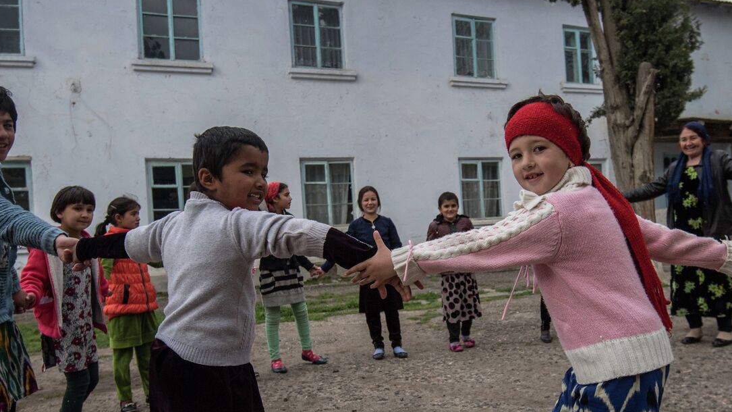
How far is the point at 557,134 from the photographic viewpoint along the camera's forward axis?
2088mm

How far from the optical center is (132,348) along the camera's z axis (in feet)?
15.9

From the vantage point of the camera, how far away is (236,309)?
90.5 inches

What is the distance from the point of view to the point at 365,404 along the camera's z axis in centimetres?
461

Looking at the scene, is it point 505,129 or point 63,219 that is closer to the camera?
point 505,129

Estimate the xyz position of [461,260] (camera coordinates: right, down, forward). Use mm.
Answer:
(286, 161, 1962)

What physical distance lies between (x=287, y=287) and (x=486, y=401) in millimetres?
2384

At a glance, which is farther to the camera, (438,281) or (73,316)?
(438,281)

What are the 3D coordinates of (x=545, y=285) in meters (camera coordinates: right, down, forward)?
(0.57, 0.25, 2.06)

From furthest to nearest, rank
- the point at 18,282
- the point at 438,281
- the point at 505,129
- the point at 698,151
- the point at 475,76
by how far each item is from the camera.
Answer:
the point at 475,76 > the point at 438,281 > the point at 698,151 > the point at 18,282 > the point at 505,129

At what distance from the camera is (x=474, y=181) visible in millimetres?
15828

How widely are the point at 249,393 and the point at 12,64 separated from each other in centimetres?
1251

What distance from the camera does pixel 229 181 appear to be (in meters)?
2.33

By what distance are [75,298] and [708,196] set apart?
15.7ft

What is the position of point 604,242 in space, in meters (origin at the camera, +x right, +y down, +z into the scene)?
(0.72, 0.11, 1.96)

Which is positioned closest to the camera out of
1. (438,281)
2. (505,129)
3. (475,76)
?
(505,129)

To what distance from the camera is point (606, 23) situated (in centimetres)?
1312

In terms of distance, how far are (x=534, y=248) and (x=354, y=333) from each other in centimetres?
615

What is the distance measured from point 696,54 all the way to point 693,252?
1823 centimetres

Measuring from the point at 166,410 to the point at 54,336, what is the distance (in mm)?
2248

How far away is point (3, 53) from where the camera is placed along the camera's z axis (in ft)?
42.5

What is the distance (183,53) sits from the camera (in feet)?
46.1

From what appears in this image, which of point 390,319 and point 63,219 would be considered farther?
point 390,319
